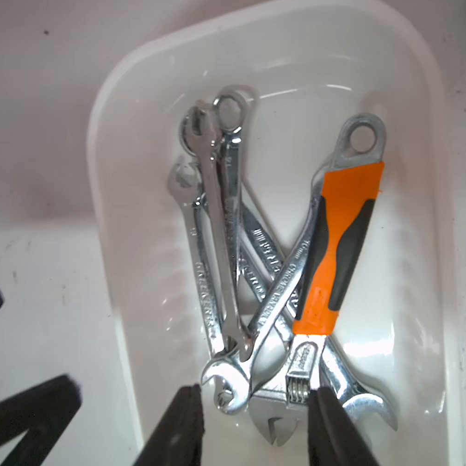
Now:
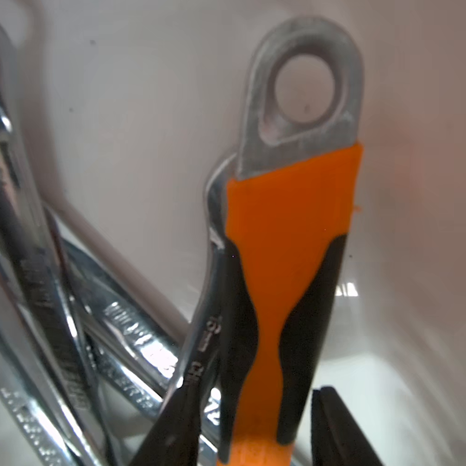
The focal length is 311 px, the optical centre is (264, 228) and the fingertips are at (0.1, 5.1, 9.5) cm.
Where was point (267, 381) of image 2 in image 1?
[328, 270]
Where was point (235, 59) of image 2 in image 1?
[335, 126]
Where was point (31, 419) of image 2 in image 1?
[205, 282]
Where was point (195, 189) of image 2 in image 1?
[307, 182]
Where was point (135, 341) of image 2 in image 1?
[264, 251]
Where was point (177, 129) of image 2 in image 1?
[303, 154]
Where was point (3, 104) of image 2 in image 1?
[240, 134]
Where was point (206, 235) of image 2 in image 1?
[308, 205]
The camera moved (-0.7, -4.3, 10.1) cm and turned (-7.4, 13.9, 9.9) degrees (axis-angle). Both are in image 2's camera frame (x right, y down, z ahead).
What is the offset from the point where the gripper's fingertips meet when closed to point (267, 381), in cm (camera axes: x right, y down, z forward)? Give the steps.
Same point in image 1: (328, 270)
Lens distortion: small
Without the rotation = (328, 270) rotated by (7.4, -13.9, -9.9) degrees = (254, 224)
Parallax in y = 224 - 381 = -157 px
Pixels from centre = 224 - 228 = -4 px
Depth = (focal length * move down - pixels from centre * move ahead) / parallax = (311 * (-4.3) - (-4) * 10.1) / (-157) = (-1337.3 - (-40.4)) / (-157) = -1296.9 / (-157) = 8.3 cm
Right of the camera ~ 0.1 cm
Down from the camera ~ 3.8 cm
Offset = (right, down, depth) - fingertips = (0.1, 3.8, 8.3) - (0.1, 5.1, 9.5) = (0.0, -1.3, -1.2) cm
Between the fingers? maybe
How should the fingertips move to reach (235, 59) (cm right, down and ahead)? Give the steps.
Same point in image 1: (335, 126)
Lens distortion: small, but non-square pixels can throw off triangulation
Depth by eye ~ 8.1 cm
Right of the camera ~ -0.7 cm
Down from the camera ~ -4.1 cm
Offset = (right, down, depth) - fingertips = (-0.7, -4.1, 8.1) - (0.1, 5.1, 9.5) = (-0.8, -9.2, -1.4) cm
Between the fingers? no
